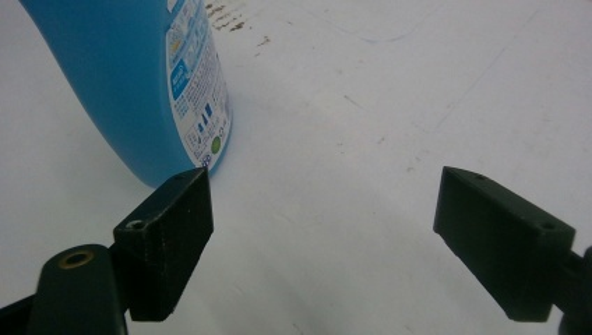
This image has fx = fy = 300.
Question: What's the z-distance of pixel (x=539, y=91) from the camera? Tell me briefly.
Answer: Roughly 228 mm.

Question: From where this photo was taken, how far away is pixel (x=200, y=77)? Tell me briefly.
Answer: The depth is 149 mm.

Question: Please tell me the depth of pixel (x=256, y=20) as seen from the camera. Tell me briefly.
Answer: It's roughly 277 mm from the lens.

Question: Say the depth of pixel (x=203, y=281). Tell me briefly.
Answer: I'd say 159 mm.

